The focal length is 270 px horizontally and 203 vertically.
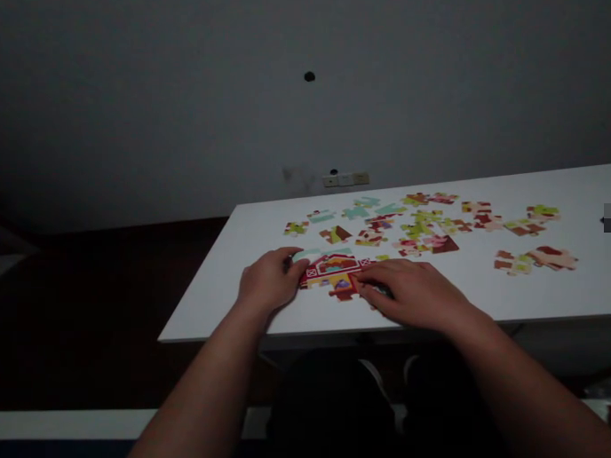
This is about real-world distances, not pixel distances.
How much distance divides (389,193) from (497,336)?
0.448m

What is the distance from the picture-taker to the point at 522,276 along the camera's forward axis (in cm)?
34.8

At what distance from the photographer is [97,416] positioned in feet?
1.913

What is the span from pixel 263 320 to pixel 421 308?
0.203m

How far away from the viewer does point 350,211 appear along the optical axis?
59.3 cm

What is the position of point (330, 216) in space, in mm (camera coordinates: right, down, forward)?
(56, -35, 594)

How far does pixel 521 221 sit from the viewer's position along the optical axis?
17.44 inches

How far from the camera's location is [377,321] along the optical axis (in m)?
0.341

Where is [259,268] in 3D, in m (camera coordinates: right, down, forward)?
(-0.065, 0.077, 0.409)

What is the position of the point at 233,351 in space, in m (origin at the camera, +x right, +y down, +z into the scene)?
(-0.082, 0.188, 0.313)

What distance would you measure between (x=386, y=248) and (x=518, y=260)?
0.656ft

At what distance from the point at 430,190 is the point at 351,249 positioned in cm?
28.2

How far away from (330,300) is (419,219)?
10.78 inches

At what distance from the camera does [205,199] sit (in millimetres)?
1703

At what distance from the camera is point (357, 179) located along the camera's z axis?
4.963ft

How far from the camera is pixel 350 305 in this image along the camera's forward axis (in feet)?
1.227

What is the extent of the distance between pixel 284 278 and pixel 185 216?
1.590m

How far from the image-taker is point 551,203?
1.536 feet
